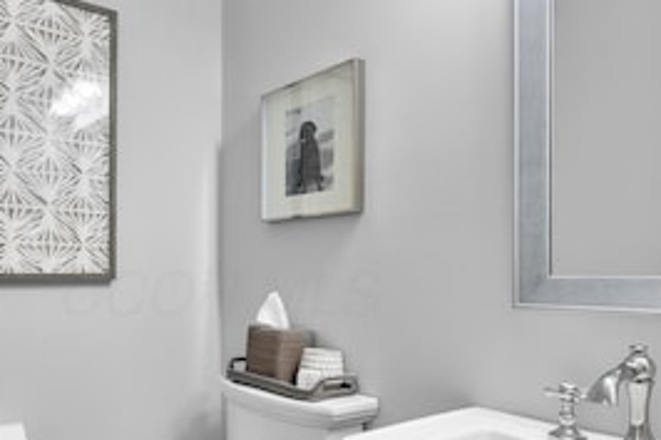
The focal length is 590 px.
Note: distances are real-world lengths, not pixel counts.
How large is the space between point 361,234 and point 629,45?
2.05ft

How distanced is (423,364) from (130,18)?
1298mm

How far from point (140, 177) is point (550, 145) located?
3.64 feet

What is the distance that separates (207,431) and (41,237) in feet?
2.73

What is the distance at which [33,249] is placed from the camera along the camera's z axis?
1.48 metres

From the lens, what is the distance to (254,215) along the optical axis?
5.93 ft

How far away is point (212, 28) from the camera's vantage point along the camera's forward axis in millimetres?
1982

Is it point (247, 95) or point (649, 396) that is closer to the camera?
point (649, 396)

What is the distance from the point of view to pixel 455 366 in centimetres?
127

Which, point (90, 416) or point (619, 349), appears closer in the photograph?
point (619, 349)

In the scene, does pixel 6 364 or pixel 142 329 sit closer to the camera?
pixel 6 364

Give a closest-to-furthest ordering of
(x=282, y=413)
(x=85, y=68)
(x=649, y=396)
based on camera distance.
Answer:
(x=649, y=396) < (x=282, y=413) < (x=85, y=68)

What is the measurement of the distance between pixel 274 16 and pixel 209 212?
2.01 feet

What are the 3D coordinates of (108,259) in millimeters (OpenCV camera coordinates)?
(-660, 120, 1635)

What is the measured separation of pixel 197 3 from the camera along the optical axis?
1.95 m

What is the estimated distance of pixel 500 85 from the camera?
49.8 inches

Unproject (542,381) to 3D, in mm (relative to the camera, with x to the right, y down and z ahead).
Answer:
(366, 303, 1140)

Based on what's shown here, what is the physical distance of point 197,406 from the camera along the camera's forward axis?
1.83 meters

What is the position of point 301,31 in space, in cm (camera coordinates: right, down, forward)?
(-11, -50, 171)

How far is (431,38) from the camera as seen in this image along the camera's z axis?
139 cm

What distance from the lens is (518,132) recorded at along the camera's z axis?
3.97 ft

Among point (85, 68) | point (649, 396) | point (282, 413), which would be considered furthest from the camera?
point (85, 68)

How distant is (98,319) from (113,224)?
28 cm
